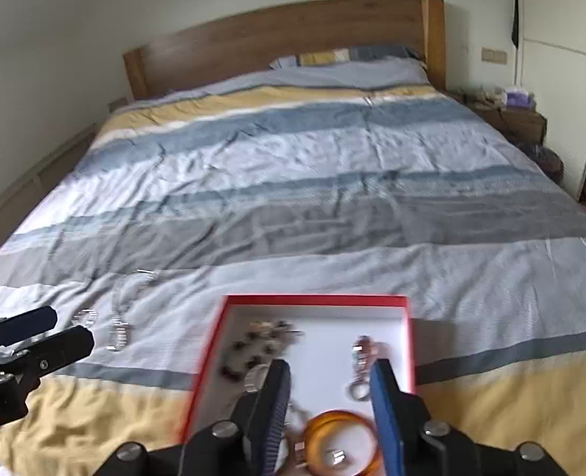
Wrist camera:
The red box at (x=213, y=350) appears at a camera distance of 32.4 cm.
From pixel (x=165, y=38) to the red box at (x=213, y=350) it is 194.5 cm.
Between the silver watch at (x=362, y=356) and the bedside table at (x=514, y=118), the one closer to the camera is the silver watch.
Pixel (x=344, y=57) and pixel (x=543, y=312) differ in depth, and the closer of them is pixel (x=543, y=312).
